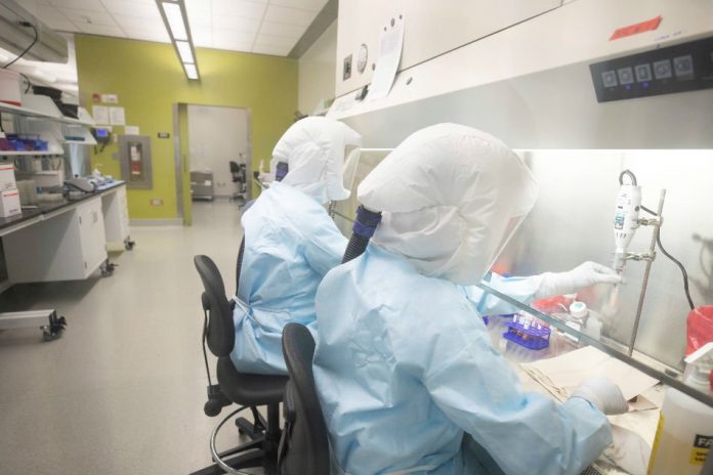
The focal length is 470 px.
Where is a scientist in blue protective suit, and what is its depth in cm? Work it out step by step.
Location: (290, 242)
Opposite edges: (251, 371), (327, 119)
Size in the image = sqrt((327 - 251)^2 + (371 - 119)^2) = 263 px
Actual size ≈ 86.3 cm
Distance = focal length * actual size / size in the image = 470 * 86.3 / 263 = 154.2 cm
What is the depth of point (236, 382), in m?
1.46
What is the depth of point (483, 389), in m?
0.88
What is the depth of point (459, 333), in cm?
90.2
